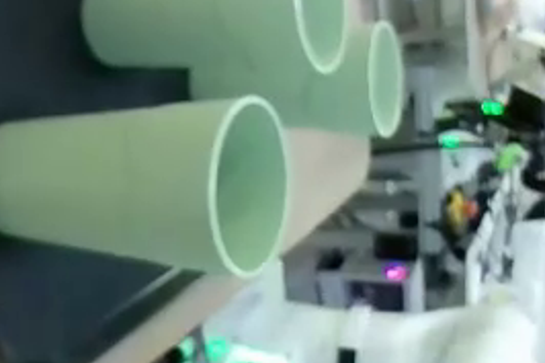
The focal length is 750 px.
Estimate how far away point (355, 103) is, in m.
0.54
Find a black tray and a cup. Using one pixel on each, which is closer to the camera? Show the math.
Black tray: at (15, 56), depth: about 43.1 cm
Cup: at (183, 183), depth: about 33.0 cm
Compare the depths: 33.0 < 43.1
Answer: cup
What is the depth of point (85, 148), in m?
0.36
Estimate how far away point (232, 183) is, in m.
0.40
